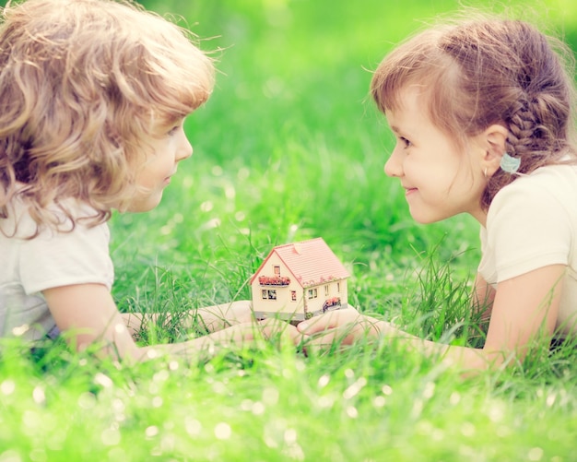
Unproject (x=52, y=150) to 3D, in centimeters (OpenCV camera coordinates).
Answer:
(-65, -22, 235)

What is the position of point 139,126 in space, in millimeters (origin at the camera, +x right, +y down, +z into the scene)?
(-429, -300, 2455)

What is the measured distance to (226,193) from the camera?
4078 mm

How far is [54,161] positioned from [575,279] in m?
1.51

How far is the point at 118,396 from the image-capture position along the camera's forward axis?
2074 millimetres

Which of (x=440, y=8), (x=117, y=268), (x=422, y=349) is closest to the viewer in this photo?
(x=422, y=349)

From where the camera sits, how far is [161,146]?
2551 mm

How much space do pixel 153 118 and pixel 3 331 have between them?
0.75 m

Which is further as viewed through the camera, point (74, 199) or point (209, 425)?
point (74, 199)

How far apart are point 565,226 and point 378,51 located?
16.1 feet

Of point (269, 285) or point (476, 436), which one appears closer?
point (476, 436)

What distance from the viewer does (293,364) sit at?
82.4 inches

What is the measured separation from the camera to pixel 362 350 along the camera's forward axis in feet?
7.92

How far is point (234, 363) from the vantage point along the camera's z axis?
232 centimetres

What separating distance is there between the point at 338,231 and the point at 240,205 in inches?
18.5

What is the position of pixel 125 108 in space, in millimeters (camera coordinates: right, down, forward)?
(-465, -350, 2432)

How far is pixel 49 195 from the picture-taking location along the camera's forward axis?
2334mm

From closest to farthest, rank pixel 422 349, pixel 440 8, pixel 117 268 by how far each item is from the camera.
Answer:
pixel 422 349
pixel 117 268
pixel 440 8

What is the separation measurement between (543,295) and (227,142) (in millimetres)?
2955

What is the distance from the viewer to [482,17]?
2764 mm

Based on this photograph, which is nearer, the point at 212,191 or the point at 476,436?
the point at 476,436

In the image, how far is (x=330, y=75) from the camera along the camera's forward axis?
20.8 feet

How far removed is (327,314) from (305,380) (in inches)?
15.3
